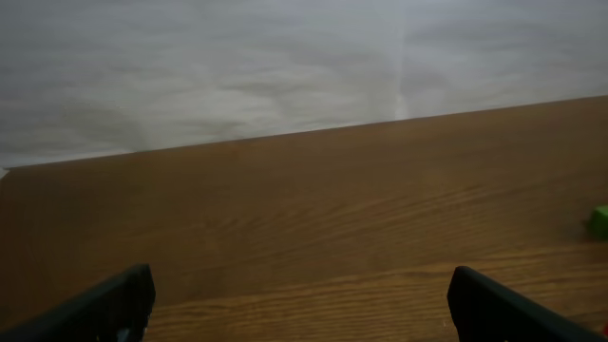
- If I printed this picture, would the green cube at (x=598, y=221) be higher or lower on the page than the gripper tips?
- Higher
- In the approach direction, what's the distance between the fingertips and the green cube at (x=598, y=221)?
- Approximately 0.211 m
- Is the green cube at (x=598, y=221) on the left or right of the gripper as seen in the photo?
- Right
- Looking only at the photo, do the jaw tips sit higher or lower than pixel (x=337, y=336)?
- Higher
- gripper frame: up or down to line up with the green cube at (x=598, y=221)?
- Down
